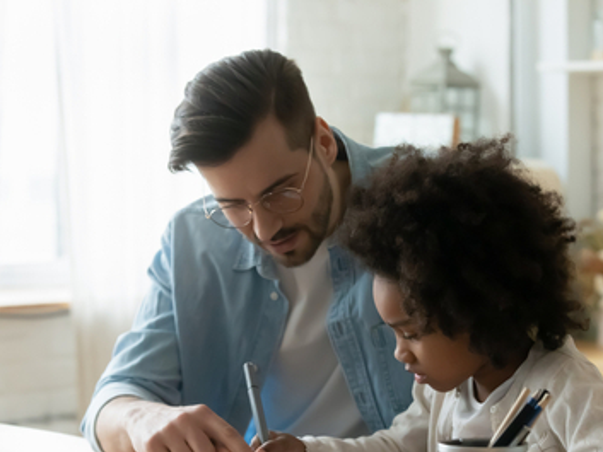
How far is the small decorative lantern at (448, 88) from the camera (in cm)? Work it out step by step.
Edge pixels: (441, 47), (475, 139)
Physical span across the line of sight: about 23.6 cm
Span in pixels = sqrt((475 - 441)^2 + (139 - 47)^2) = 98 px
Focal length: about 2250 px
Depth = focal length * physical span / span in pixels = 2250 * 23.6 / 98 = 541.8 cm
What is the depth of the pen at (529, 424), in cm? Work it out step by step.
Edge pixels: (546, 389), (512, 445)
Physical span across the line of sight: about 5.8 cm
Span in pixels = sqrt((546 - 512)^2 + (445 - 389)^2) = 66 px
Depth = focal length * physical span / span in pixels = 2250 * 5.8 / 66 = 197.7 cm
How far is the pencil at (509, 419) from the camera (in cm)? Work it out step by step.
Edge pixels: (528, 388), (491, 447)
Physical span across the line of sight: about 6.2 cm
Span in pixels = sqrt((528 - 491)^2 + (447 - 388)^2) = 70 px
Depth = focal length * physical span / span in pixels = 2250 * 6.2 / 70 = 199.3 cm
